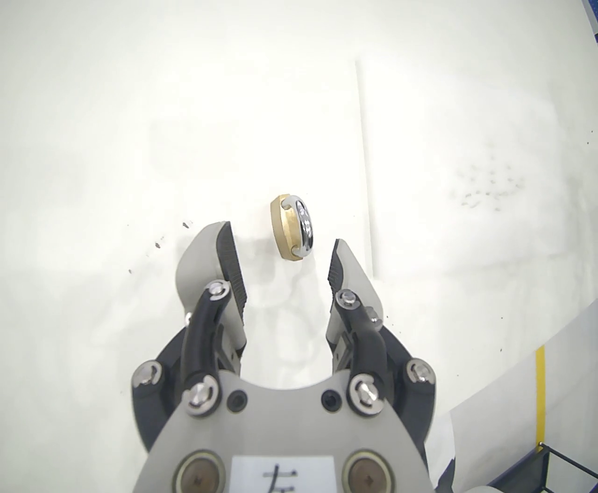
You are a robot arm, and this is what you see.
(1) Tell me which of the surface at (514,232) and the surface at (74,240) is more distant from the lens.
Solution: surface at (514,232)
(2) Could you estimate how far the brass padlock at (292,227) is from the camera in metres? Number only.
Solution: 0.143
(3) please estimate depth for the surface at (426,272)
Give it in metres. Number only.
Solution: 0.211
